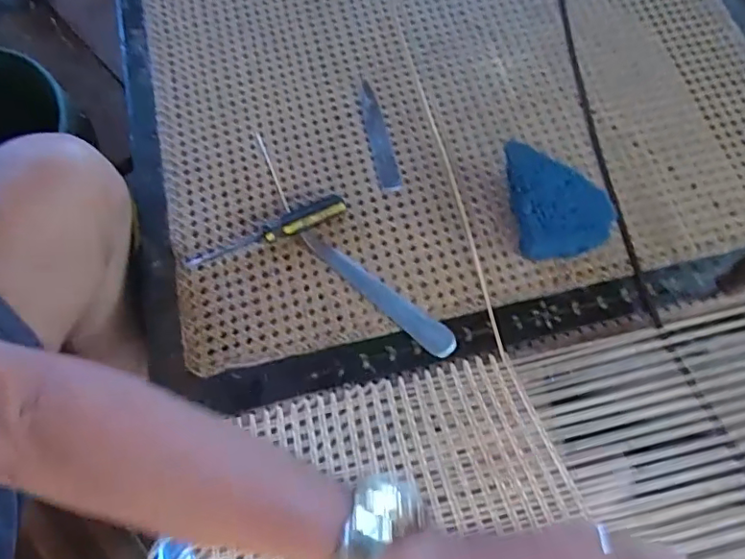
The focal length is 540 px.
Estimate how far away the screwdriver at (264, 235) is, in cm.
55.0
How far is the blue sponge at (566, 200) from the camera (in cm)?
53.6
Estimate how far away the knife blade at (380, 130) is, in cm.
60.5
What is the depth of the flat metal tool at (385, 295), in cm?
54.1
